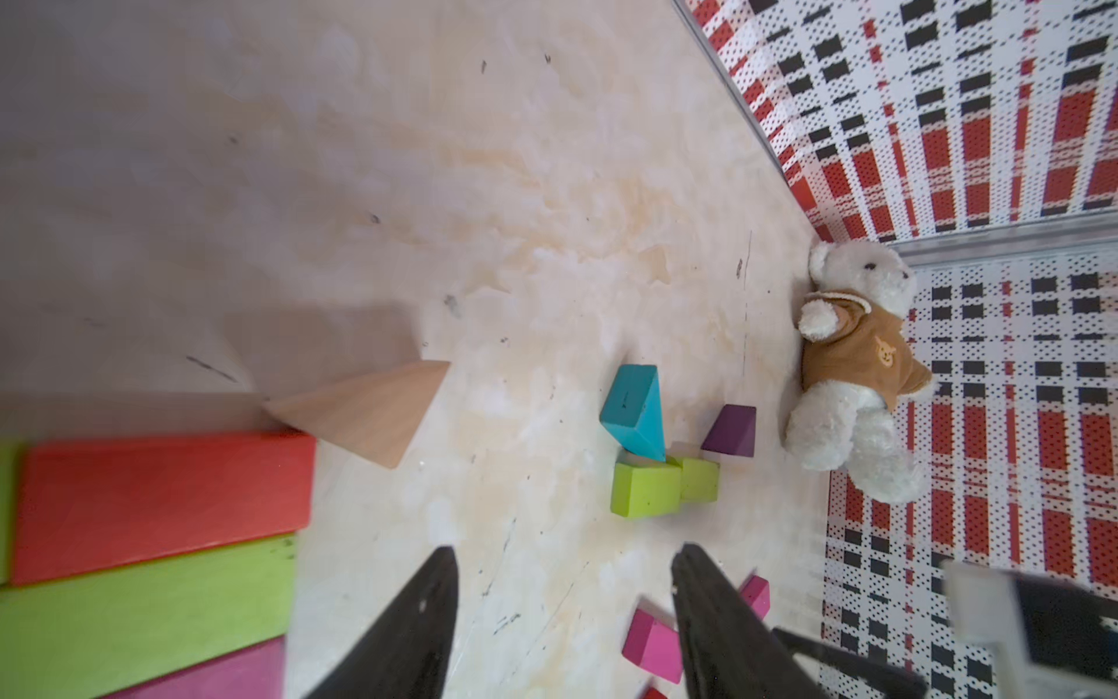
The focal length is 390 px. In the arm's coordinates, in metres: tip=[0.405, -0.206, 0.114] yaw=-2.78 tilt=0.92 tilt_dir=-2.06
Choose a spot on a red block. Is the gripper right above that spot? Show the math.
Red block: at (114, 501)
Spot straight below the gripper: (400, 490)
Error right in the image: about -0.079 m
Error up in the image: about 0.014 m (measured in the arm's xy plane; from this camera angle, the point appears below the landing spot)
Image right, in the arm's axes = (cos(yaw), sin(yaw)) = (cos(-2.78), sin(-2.78)) = (-0.935, -0.354)
Image up, in the arm's axes = (-sin(yaw), cos(yaw)) = (0.354, -0.935)
Move = error right * image right + error up * image up = -0.079 * (-0.935, -0.354) + 0.014 * (0.354, -0.935) = (0.079, 0.015) m
Target = tip + move = (0.405, -0.206) + (0.079, 0.015) = (0.484, -0.191) m
Distance to move = sqrt(0.079^2 + 0.015^2) = 0.080 m
Lined up (within 0.02 m)? 0.080 >= 0.02, so no
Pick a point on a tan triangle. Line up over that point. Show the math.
Tan triangle: at (367, 413)
Spot straight below the gripper: (400, 490)
Error right in the image: about -0.024 m
Error up in the image: about 0.033 m
Image right, in the arm's axes = (cos(yaw), sin(yaw)) = (cos(-2.78), sin(-2.78)) = (-0.935, -0.354)
Image up, in the arm's axes = (-sin(yaw), cos(yaw)) = (0.354, -0.935)
Move = error right * image right + error up * image up = -0.024 * (-0.935, -0.354) + 0.033 * (0.354, -0.935) = (0.034, -0.022) m
Target = tip + move = (0.405, -0.206) + (0.034, -0.022) = (0.439, -0.228) m
Distance to move = sqrt(0.034^2 + (-0.022)^2) = 0.040 m
Lined up before moving (within 0.02 m)? 0.040 >= 0.02, so no
